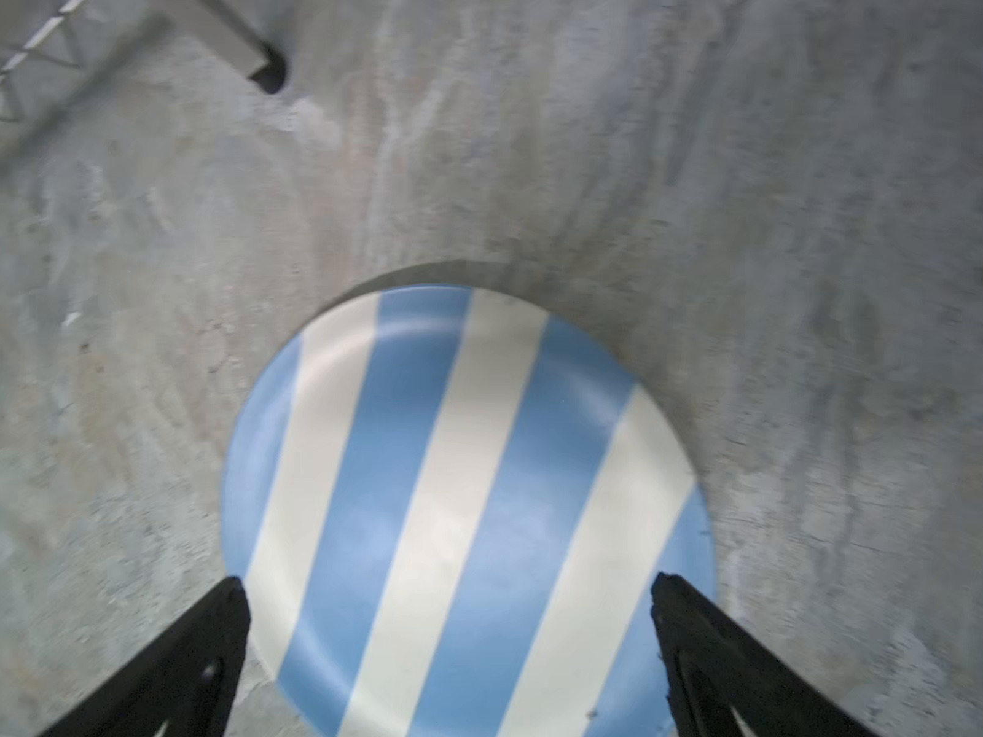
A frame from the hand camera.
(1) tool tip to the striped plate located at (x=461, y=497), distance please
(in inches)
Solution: ~3.1 in
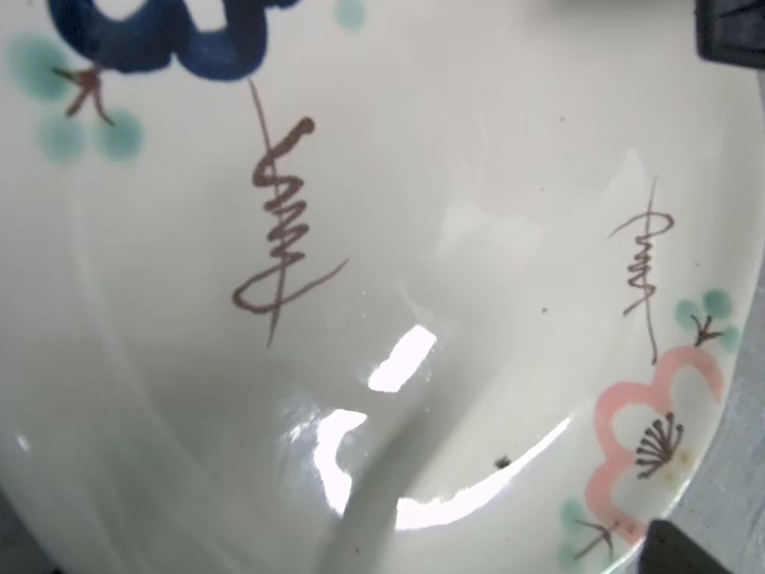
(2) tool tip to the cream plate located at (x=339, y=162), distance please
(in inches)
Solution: ~2.7 in
